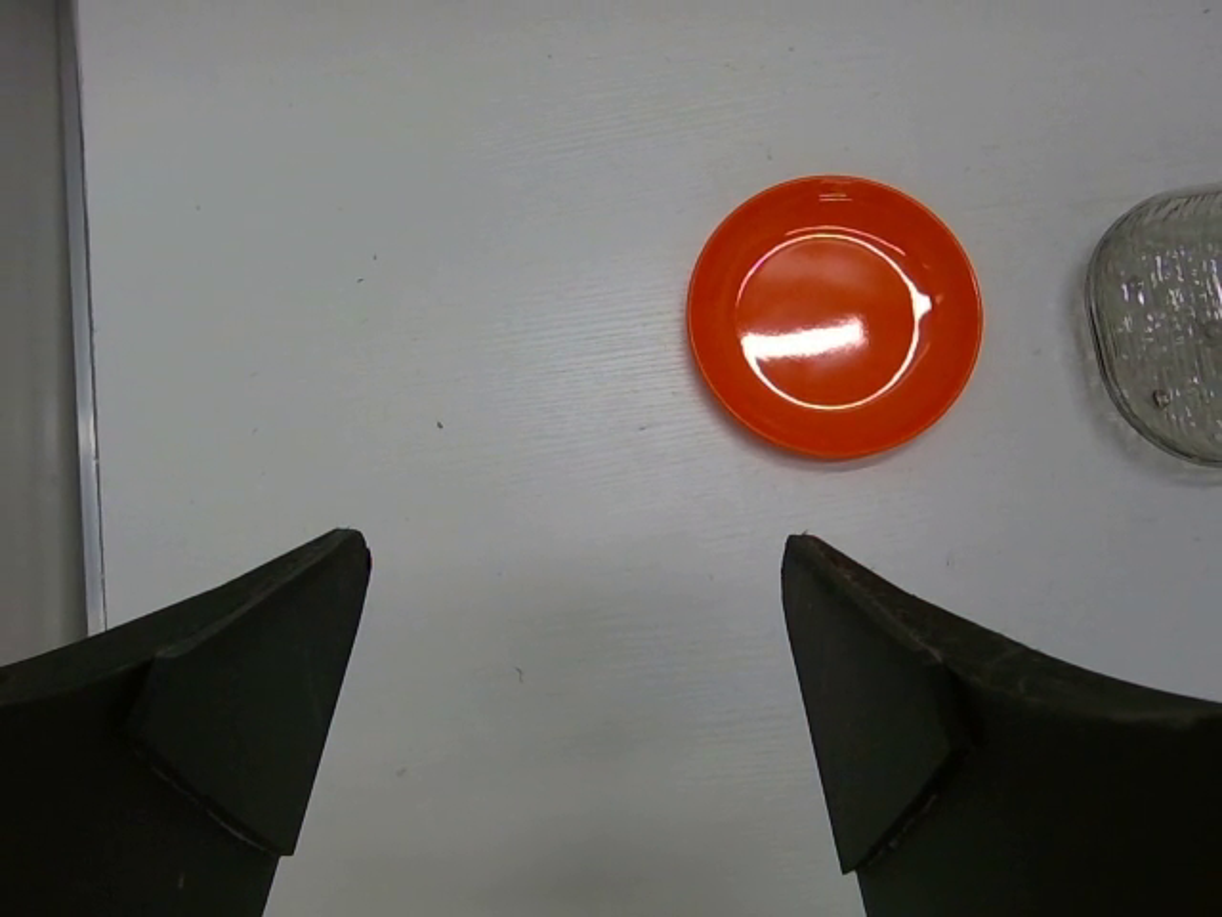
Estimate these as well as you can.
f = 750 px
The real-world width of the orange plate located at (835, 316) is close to 149 millimeters.
